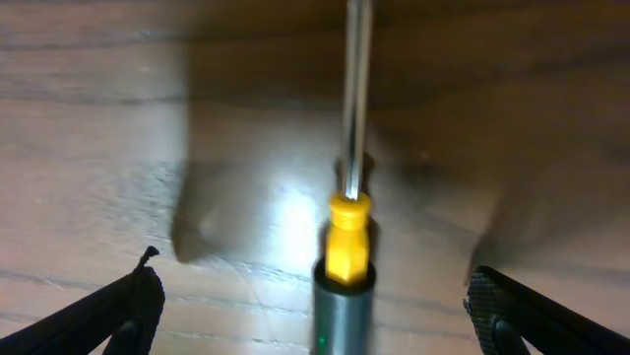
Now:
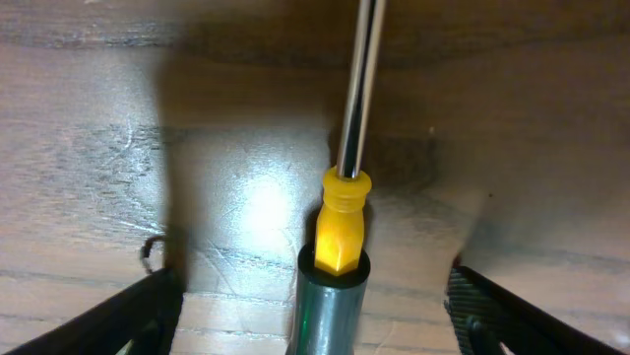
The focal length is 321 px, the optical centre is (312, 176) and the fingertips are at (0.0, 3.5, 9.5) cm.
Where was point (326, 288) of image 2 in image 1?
[336, 296]
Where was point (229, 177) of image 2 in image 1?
[254, 203]
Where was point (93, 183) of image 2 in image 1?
[144, 209]
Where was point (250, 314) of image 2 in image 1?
[276, 323]
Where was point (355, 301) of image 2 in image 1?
[365, 308]
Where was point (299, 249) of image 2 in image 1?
[315, 263]
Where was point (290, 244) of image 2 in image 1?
[308, 258]
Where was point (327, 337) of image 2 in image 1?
[341, 343]
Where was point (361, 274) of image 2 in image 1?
[369, 284]
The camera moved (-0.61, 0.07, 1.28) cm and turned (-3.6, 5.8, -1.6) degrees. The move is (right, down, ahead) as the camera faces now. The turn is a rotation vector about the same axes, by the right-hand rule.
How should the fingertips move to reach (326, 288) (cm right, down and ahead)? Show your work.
Same point in image 1: (336, 296)
Lens distortion: small
Corrected for the turn = (336, 296) rotated by (3.6, -5.8, 1.6) degrees = (300, 273)
Disparity in x = 300 - 326 = -26 px
Pixels from centre = 300 - 312 = -12 px
Depth = (focal length * move right - pixels from centre * move ahead) / disparity = (321 * (-0.61) - (-12) * 1.28) / (-26) = (-195.81 - (-15.36)) / (-26) = -180.45 / (-26) = 6.9 cm
Right of the camera = (x - centre x) * depth / focal length = (326 - 312) * 6.9 / 321 = 0.3 cm
Down from the camera = (y - centre y) * depth / focal length = (288 - 176) * 6.9 / 321 = 2.4 cm
From the fingertips = (right, down, depth) - fingertips = (0.3, 2.4, 6.9) - (0.0, 3.5, 9.5) = (0.3, -1.1, -2.6) cm
Between the fingers? no
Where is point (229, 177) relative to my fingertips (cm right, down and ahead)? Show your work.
Same point in image 1: (254, 203)
Lens distortion: small
Corrected for the turn = (254, 203) rotated by (3.6, -5.8, 1.6) degrees = (219, 181)
Disparity in x = 219 - 229 = -10 px
Pixels from centre = 219 - 312 = -93 px
Depth = (focal length * move right - pixels from centre * move ahead) / disparity = (321 * (-0.61) - (-93) * 1.28) / (-10) = (-195.81 - (-119.04)) / (-10) = -76.77 / (-10) = 7.7 cm
Right of the camera = (x - centre x) * depth / focal length = (229 - 312) * 7.7 / 321 = -2.0 cm
Down from the camera = (y - centre y) * depth / focal length = (177 - 176) * 7.7 / 321 = 0.0 cm
From the fingertips = (right, down, depth) - fingertips = (-2.0, 0.0, 7.7) - (0.0, 3.5, 9.5) = (-2.0, -3.5, -1.8) cm
Between the fingers? no
